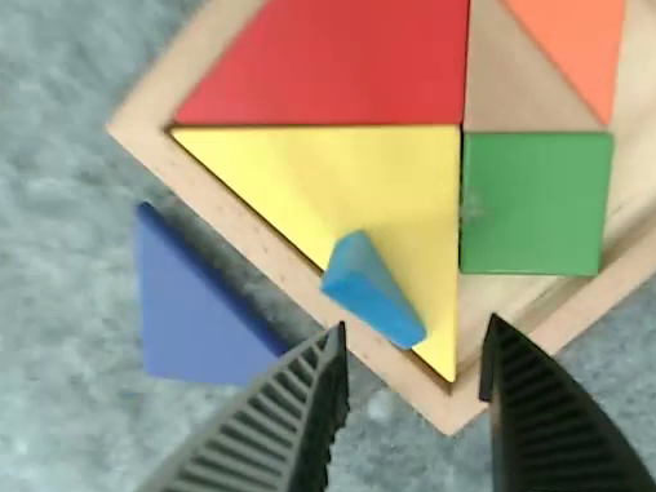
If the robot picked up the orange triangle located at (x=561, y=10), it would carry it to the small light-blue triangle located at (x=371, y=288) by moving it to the left in the frame.
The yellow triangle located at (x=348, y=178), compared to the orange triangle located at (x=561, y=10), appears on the left side in the image.
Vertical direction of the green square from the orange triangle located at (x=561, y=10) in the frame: down
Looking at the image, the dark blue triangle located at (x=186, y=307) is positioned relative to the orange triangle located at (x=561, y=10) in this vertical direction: down.
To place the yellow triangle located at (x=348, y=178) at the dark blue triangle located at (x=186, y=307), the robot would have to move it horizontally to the left in the image.
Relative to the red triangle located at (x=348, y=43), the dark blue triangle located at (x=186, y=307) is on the left in the image.
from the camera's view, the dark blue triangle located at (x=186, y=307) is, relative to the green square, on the left.
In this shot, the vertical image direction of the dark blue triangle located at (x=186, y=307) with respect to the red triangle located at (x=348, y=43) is down.
